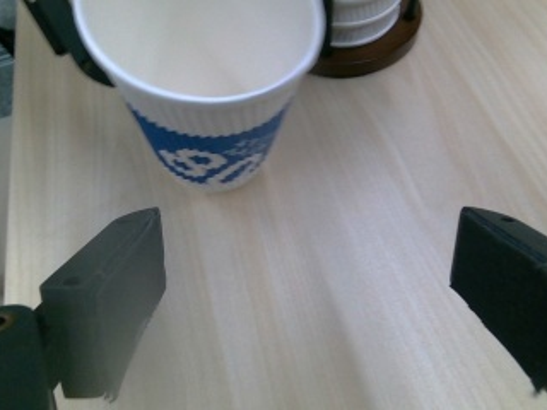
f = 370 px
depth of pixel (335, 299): 18.2 centimeters.
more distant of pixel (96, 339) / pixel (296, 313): Pixel (296, 313).
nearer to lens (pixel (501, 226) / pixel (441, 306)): Pixel (501, 226).
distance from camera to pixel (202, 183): 18.4 centimeters.
